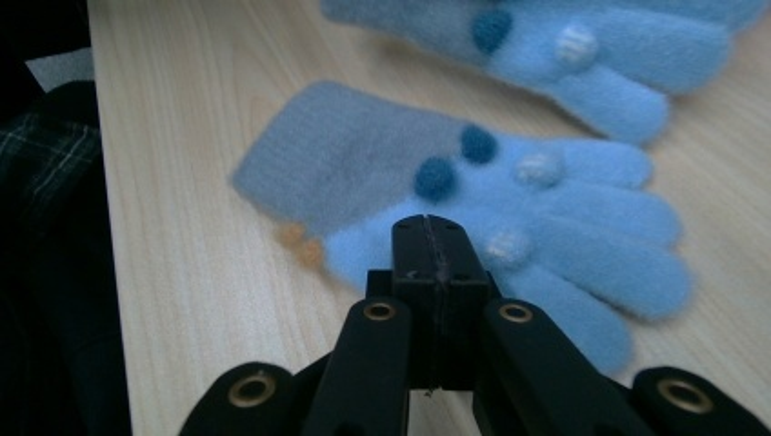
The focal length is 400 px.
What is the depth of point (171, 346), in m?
0.124
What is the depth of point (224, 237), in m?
0.140
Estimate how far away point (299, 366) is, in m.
0.115
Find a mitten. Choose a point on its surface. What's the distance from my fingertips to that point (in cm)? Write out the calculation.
Where the fingertips would meet: at (416, 240), depth ≈ 11.2 cm
Mitten: at (357, 162), depth ≈ 13.4 cm
Ahead = object depth - fingertip depth = 13.4 - 11.2 = 2.2 cm
Right of the fingertips ≈ -1.8 cm
Down from the fingertips ≈ -2.5 cm
Distance = sqrt(ahead^2 + right^2 + down^2) = sqrt(2.2^2 + (-1.8)^2 + (-2.5)^2) = 3.8 cm
